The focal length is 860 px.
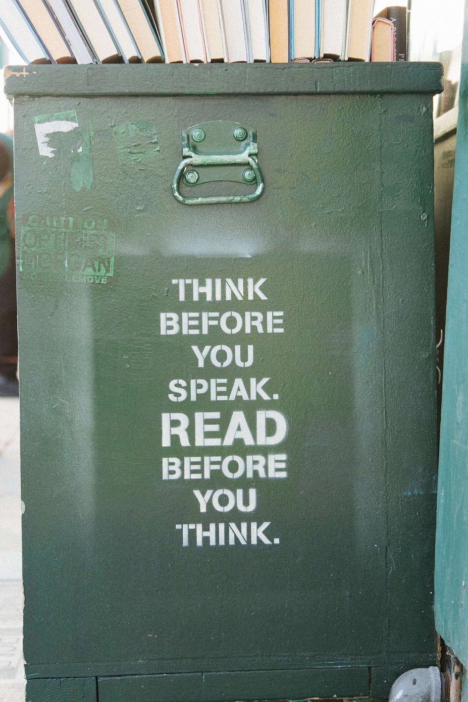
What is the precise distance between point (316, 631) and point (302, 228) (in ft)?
3.05

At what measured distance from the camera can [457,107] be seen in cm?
209

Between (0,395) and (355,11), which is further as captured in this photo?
(0,395)

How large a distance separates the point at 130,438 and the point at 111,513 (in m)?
0.18

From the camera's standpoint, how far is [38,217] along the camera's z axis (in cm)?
192

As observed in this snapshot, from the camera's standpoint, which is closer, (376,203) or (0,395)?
(376,203)

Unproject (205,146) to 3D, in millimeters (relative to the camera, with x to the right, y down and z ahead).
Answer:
(-63, -457, 1909)

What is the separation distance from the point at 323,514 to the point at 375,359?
377mm

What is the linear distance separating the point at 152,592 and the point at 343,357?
69 centimetres

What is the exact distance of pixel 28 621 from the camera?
1973 mm

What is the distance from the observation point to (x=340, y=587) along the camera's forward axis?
2.01 metres

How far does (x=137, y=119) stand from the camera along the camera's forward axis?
190 centimetres

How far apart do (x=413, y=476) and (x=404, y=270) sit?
1.57 ft

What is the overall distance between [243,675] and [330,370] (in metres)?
0.73

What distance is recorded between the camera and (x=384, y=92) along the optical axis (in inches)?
75.7

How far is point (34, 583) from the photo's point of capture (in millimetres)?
1972

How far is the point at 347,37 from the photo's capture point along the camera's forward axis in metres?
2.03

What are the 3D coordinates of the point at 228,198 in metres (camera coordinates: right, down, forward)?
(-0.01, -0.34, 1.92)

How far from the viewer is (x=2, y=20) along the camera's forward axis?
1959 mm

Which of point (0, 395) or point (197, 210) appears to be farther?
point (0, 395)

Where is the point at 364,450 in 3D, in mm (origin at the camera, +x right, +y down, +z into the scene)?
(301, 229, 1993)
